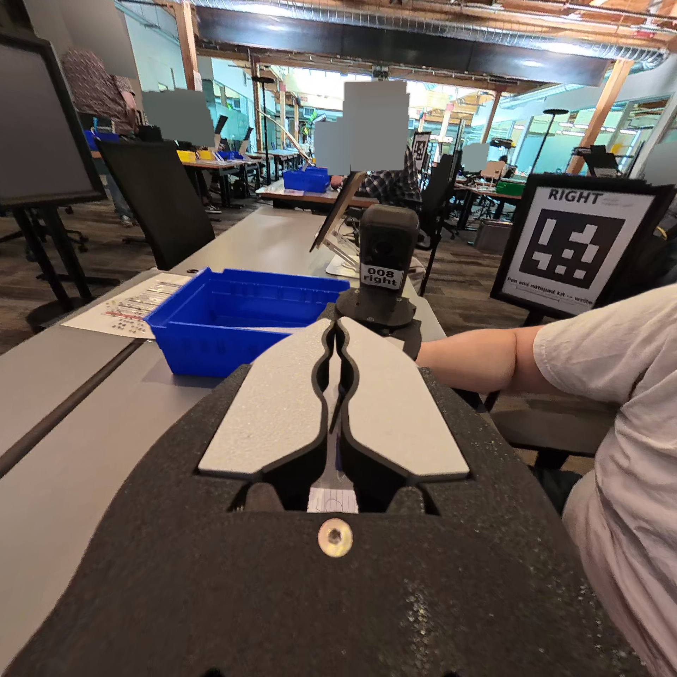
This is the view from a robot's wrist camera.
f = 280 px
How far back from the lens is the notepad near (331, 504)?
30.0 cm

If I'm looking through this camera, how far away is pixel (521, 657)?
3.8 cm

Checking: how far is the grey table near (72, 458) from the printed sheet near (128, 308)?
35.9 cm

